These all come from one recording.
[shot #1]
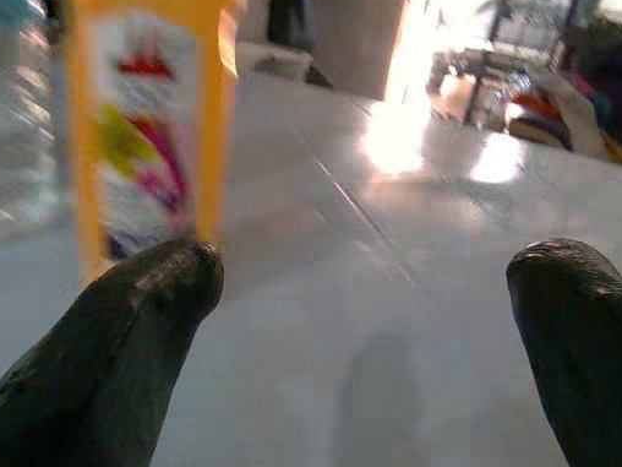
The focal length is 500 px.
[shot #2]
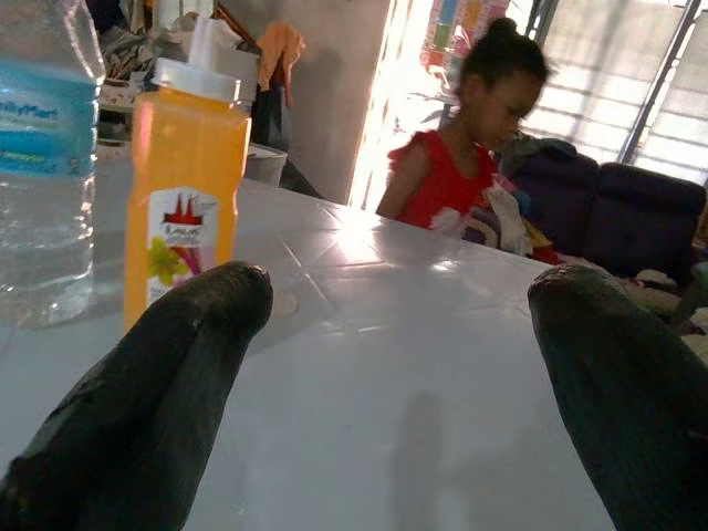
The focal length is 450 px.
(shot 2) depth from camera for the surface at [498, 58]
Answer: Roughly 863 mm
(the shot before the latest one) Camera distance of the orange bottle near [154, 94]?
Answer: Roughly 151 mm
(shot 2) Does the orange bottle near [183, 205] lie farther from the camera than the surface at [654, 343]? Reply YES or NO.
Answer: YES
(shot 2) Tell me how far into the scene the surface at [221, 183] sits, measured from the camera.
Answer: Roughly 217 mm
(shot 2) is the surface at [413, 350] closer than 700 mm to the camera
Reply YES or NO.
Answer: YES
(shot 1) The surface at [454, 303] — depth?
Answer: Roughly 245 mm
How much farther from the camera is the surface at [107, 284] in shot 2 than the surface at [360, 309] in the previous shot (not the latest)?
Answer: 92 mm
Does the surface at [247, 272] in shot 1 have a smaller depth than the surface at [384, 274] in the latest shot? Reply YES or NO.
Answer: YES
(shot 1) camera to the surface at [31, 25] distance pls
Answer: Roughly 187 mm
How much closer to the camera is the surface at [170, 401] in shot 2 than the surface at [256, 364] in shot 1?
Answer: 121 mm
